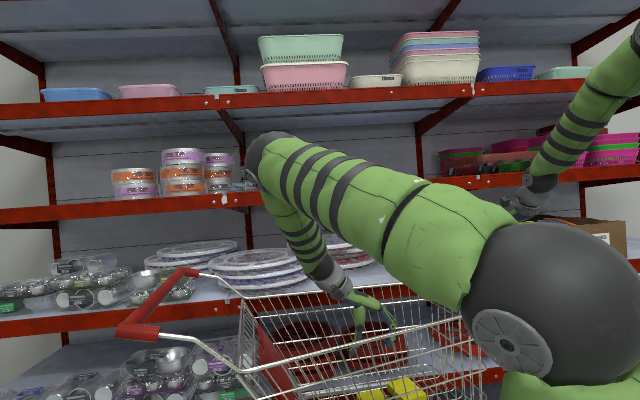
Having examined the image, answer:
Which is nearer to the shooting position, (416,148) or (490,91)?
(490,91)

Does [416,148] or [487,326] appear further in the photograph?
[416,148]

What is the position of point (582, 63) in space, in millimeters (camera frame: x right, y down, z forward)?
(1464, -761, 1790)

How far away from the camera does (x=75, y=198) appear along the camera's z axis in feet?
5.007

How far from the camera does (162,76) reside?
61.16 inches

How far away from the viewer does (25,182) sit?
1548 millimetres

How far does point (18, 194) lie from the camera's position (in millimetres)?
1546

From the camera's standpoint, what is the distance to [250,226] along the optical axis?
62.87 inches

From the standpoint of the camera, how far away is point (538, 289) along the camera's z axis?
8.06 inches

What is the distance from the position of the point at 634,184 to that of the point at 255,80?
7.159ft

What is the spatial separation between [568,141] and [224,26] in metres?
1.245

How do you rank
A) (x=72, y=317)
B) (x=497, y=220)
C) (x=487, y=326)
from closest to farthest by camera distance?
(x=487, y=326), (x=497, y=220), (x=72, y=317)

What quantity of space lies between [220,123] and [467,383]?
4.361ft

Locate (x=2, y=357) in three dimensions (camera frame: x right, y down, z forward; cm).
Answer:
(-153.2, 76.0, 154.9)

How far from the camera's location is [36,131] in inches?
49.28

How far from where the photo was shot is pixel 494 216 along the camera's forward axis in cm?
26.6

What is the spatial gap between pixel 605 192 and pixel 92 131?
2630 millimetres

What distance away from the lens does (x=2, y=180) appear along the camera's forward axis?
1539 mm

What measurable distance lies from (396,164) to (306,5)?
0.839 meters

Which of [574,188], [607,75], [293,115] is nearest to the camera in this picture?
[607,75]

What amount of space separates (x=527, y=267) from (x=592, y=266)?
0.117 feet

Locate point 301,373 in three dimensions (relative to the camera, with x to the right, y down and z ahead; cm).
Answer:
(-6.1, 57.5, 106.3)

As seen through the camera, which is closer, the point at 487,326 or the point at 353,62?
the point at 487,326
